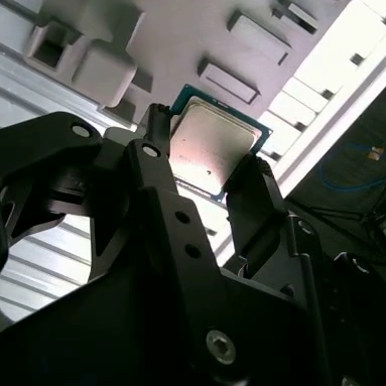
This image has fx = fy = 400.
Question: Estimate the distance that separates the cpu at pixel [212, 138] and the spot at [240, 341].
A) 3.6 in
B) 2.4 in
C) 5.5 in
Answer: A

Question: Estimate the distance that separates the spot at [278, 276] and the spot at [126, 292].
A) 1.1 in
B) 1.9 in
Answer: B

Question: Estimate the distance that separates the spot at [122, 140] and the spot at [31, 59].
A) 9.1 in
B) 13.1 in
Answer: A

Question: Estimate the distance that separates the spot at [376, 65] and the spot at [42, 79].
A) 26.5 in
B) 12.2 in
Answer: B

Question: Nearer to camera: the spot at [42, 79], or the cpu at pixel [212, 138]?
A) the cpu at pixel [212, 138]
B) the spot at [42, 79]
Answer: A

